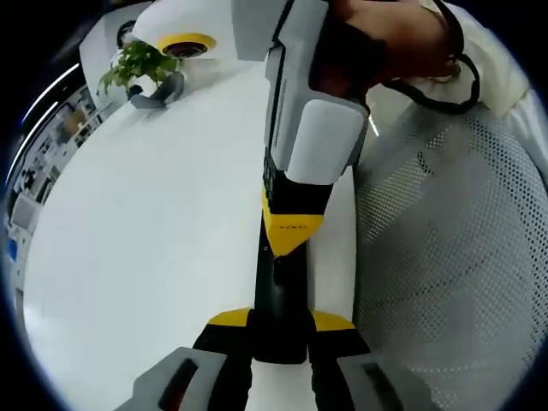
Question: the depth at the point at (x=316, y=237)? A rough figure will do. Say it as you would aloud.
Answer: Fifteen centimetres.

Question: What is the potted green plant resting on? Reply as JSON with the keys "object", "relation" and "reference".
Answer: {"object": "potted green plant", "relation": "on", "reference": "white table"}

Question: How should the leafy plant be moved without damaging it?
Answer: Lift it by its pot and keep it upright so the leaves aren't crushed.

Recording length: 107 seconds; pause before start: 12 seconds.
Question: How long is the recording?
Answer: The recording is 107 seconds long.

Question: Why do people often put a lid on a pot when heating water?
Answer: A lid traps heat and steam, so the water boils sooner.

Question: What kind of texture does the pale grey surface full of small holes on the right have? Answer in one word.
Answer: Mesh

